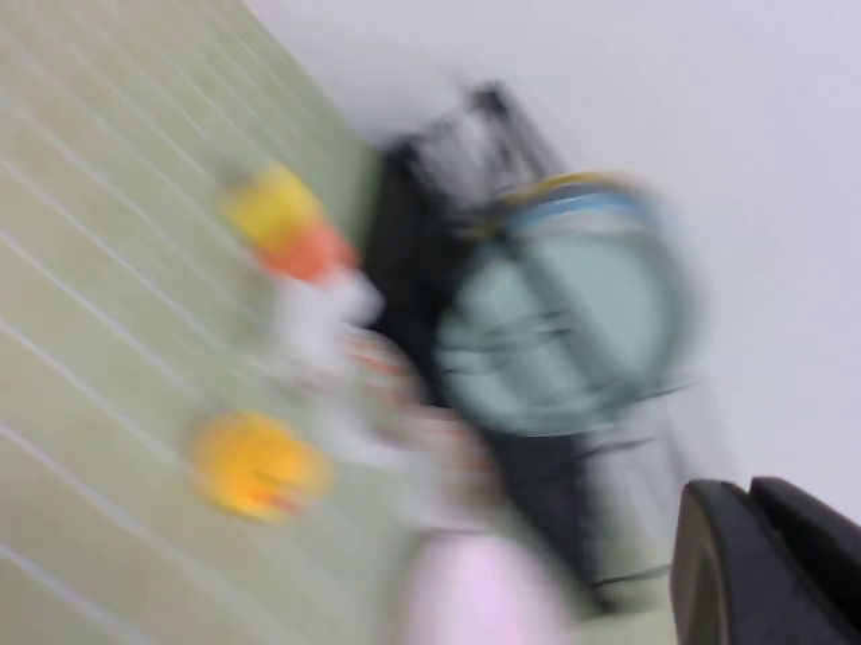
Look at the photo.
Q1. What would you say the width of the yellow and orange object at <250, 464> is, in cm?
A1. The yellow and orange object at <250, 464> has a width of 4.6 centimetres.

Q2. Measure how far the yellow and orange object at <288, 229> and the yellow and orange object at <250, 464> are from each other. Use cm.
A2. Measured in 3D, the distance from the yellow and orange object at <288, 229> to the yellow and orange object at <250, 464> is 17.5 centimetres.

